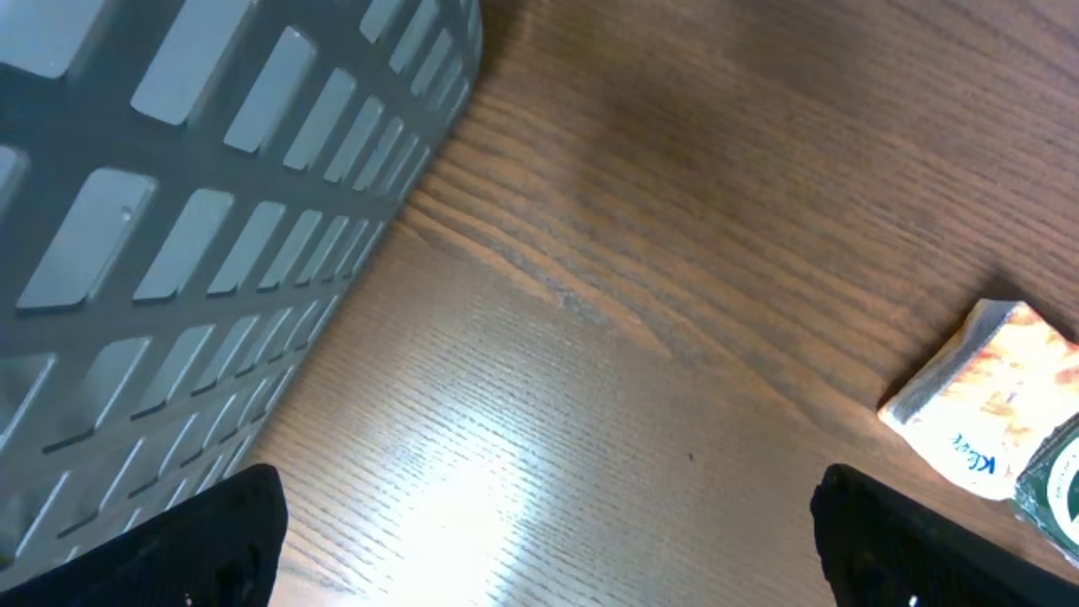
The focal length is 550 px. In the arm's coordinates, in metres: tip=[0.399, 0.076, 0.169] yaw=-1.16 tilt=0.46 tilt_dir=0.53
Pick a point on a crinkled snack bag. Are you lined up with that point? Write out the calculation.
Crinkled snack bag: at (990, 397)
Where the gripper would land: (563, 371)
Error right in the picture ≈ 0.183 m
Error up in the picture ≈ -0.003 m
Picture right, in the arm's axes = (cos(yaw), sin(yaw)) = (cos(-1.16), sin(-1.16)) = (0.399, -0.917)
Picture up, in the arm's axes = (-sin(yaw), cos(yaw)) = (0.917, 0.399)
Move = error right × picture right + error up × picture up = 0.183 × (0.399, -0.917) + (-0.003) × (0.917, 0.399) = (0.070, -0.169) m
Target = tip + move = (0.399, 0.076) + (0.070, -0.169) = (0.469, -0.093) m
Distance to move = √(0.070² + (-0.169)²) = 0.183 m
Lined up (within 0.02 m)? 0.183 ≥ 0.02, so no
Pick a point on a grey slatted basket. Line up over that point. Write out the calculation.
Grey slatted basket: at (226, 125)
Where the gripper would land: (563, 371)
Error right in the picture ≈ -0.068 m
Error up in the picture ≈ 0.071 m
Picture right, in the arm's axes = (cos(yaw), sin(yaw)) = (cos(-1.16), sin(-1.16)) = (0.399, -0.917)
Picture up, in the arm's axes = (-sin(yaw), cos(yaw)) = (0.917, 0.399)
Move = error right × picture right + error up × picture up = -0.068 × (0.399, -0.917) + 0.071 × (0.917, 0.399) = (0.038, 0.091) m
Target = tip + move = (0.399, 0.076) + (0.038, 0.091) = (0.437, 0.167) m
Distance to move = √(0.038² + 0.091²) = 0.099 m
Lined up before moving (within 0.02 m)? 0.099 ≥ 0.02, so no
